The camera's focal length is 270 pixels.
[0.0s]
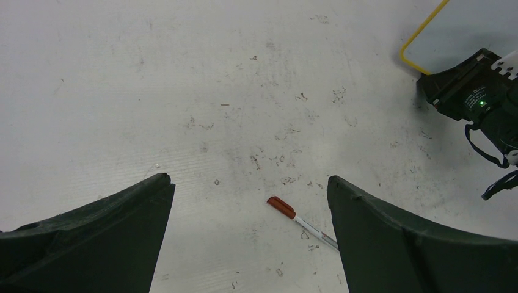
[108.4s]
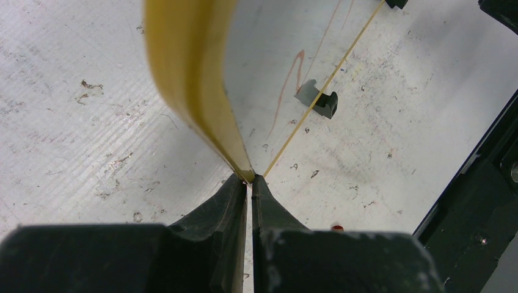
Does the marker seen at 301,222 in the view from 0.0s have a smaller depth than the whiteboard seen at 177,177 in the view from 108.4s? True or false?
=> False.
